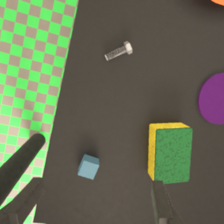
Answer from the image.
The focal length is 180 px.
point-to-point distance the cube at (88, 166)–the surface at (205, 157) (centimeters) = 21
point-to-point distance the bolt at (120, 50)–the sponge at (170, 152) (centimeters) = 17
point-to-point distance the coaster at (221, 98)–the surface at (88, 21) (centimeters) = 25
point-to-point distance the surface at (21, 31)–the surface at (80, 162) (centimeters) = 103
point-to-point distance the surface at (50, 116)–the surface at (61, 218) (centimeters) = 91
